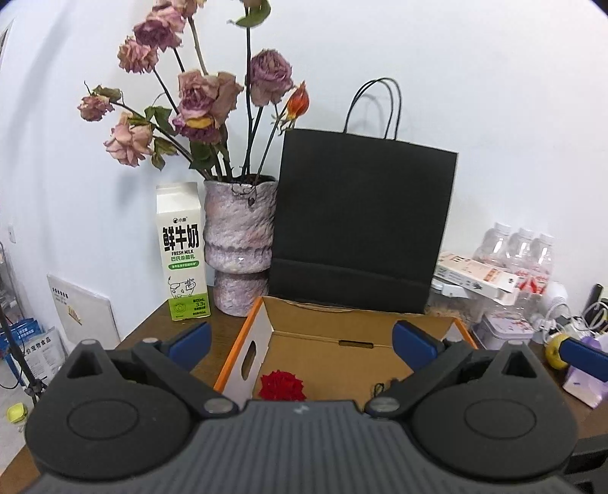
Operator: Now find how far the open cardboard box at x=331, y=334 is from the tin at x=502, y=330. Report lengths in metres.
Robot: approx. 0.308 m
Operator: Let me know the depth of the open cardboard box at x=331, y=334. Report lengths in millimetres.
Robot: approx. 451 mm
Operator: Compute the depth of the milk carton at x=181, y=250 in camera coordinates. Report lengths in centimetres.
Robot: approx. 42.4 cm
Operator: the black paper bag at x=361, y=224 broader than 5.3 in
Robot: yes
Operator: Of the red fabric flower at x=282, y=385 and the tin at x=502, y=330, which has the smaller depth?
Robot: the red fabric flower
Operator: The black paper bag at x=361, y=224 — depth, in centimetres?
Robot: approx. 40.2 cm
